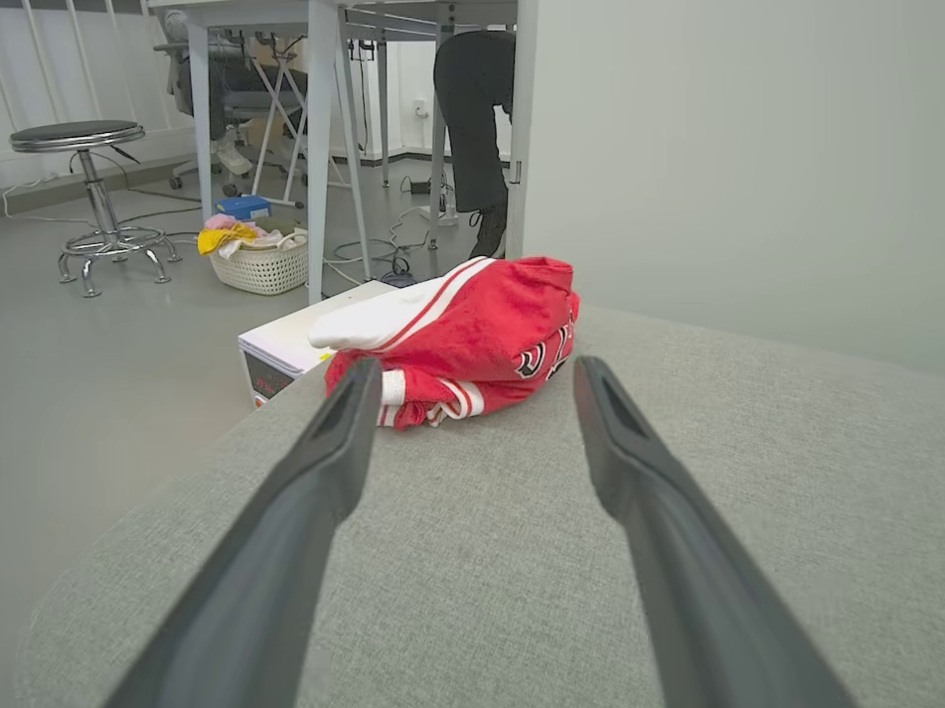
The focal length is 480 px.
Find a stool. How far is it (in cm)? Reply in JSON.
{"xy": [78, 131], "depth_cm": 124.3}
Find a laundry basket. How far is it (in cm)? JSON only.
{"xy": [258, 259], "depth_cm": 132.1}
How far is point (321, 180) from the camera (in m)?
1.09
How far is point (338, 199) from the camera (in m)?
2.40
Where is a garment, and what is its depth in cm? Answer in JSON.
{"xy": [467, 339], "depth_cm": 31.0}
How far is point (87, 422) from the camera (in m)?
0.94
